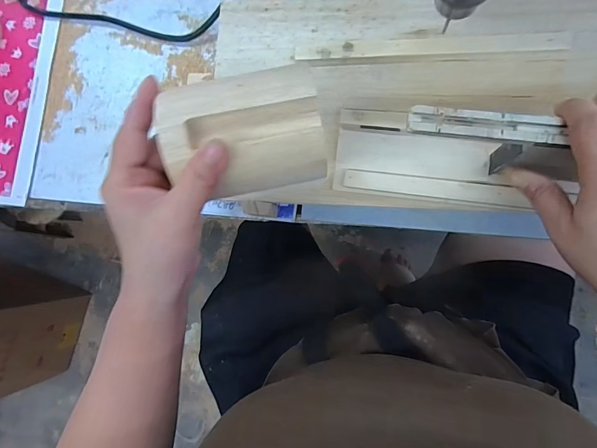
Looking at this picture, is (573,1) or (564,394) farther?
(564,394)

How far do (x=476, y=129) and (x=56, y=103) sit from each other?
45.5 centimetres

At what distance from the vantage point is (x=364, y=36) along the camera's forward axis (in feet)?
1.129

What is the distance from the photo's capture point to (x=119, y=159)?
0.215 m

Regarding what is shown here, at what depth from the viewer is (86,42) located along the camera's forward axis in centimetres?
42.4

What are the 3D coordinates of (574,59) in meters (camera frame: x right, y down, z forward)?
(0.241, -0.144, 0.308)

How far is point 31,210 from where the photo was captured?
3.127 ft

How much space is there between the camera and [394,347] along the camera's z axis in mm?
320

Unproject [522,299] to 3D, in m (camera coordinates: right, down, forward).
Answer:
(0.253, 0.086, 0.400)

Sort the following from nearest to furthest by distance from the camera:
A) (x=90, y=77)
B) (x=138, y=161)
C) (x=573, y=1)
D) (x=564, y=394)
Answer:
(x=138, y=161), (x=573, y=1), (x=564, y=394), (x=90, y=77)

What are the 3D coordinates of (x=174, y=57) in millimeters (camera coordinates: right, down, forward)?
(-142, -192, 407)

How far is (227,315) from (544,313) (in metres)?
0.385

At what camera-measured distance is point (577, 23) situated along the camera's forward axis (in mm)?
311

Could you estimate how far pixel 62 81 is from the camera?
422mm

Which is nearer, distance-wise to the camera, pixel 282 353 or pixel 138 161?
pixel 138 161

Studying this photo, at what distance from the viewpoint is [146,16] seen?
418 mm

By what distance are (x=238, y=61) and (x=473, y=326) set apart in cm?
37.6

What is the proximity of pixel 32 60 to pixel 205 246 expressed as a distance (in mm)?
720

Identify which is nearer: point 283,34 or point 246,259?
point 283,34

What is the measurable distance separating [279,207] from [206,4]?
25.6 centimetres

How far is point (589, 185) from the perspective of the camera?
0.211 metres

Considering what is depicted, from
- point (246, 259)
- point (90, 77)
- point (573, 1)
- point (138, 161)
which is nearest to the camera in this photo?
point (138, 161)

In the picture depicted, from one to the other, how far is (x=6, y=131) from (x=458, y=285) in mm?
583
